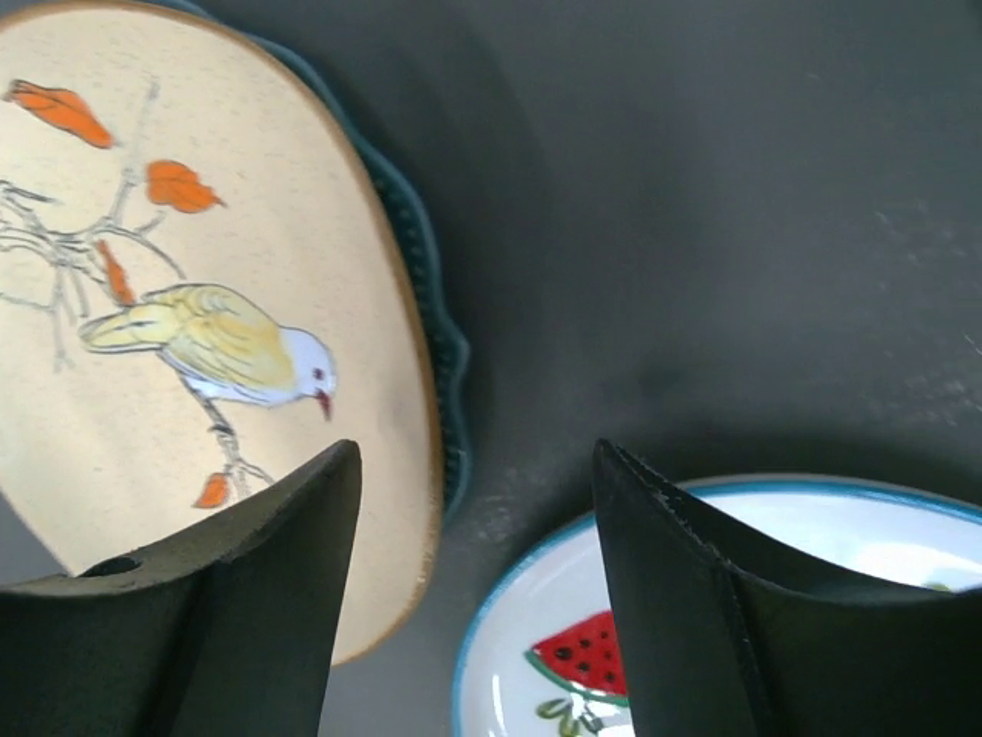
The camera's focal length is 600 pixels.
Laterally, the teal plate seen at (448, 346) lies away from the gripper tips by 7 millimeters left.
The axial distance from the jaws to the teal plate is 24 millimeters.
